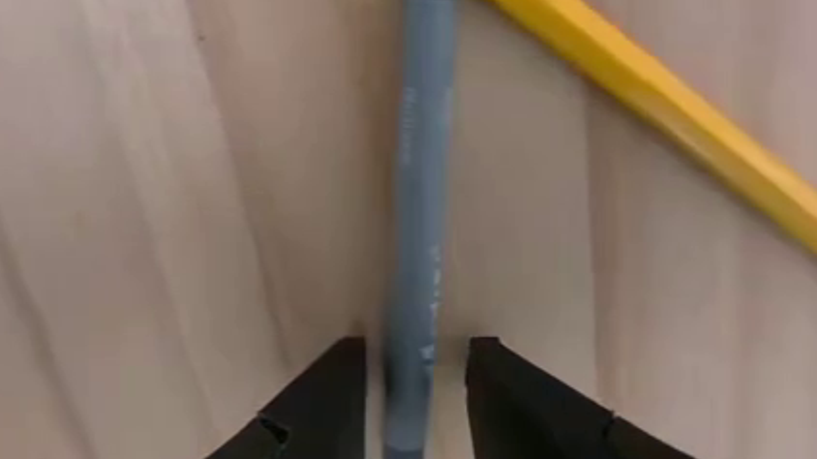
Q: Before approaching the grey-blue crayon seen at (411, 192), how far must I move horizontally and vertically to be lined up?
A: 0.3 centimeters to the left and 3.0 centimeters up to line up with the grey-blue crayon seen at (411, 192).
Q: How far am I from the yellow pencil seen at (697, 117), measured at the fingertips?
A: It's 5.8 centimeters.
